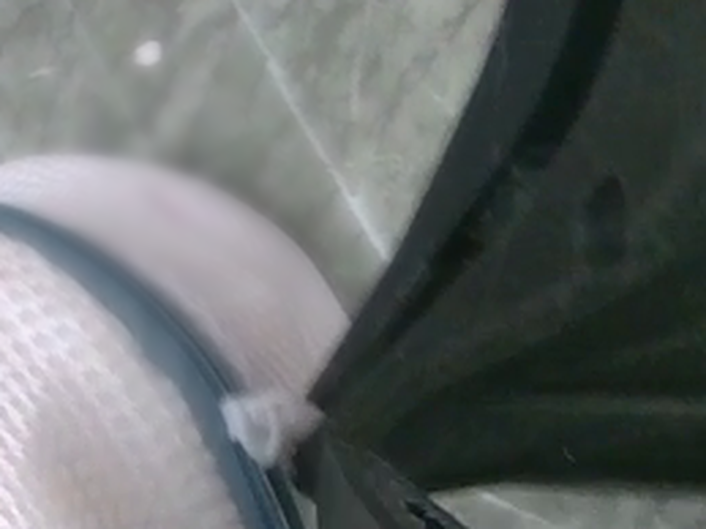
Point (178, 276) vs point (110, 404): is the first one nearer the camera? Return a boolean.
False
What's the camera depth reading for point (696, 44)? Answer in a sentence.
The depth is 9.3cm.
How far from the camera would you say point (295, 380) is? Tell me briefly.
Roughly 19.8cm from the viewpoint.
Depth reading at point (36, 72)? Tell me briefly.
Estimated at 31.6cm.
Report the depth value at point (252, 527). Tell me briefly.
16.1cm from the camera.
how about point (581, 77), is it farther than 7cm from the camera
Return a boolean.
True
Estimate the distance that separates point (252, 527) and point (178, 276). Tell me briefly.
Roughly 4.9cm in a straight line.
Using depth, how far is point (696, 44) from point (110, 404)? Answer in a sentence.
They're about 9.9cm apart.
